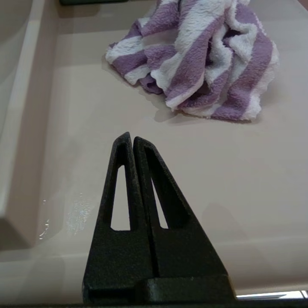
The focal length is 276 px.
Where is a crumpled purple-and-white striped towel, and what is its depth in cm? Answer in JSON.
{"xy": [203, 55], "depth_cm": 23.8}
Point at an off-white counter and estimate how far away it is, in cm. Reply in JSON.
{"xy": [289, 162], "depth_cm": 23.7}
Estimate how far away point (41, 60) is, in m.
0.30
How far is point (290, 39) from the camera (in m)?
0.34
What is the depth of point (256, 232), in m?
0.20
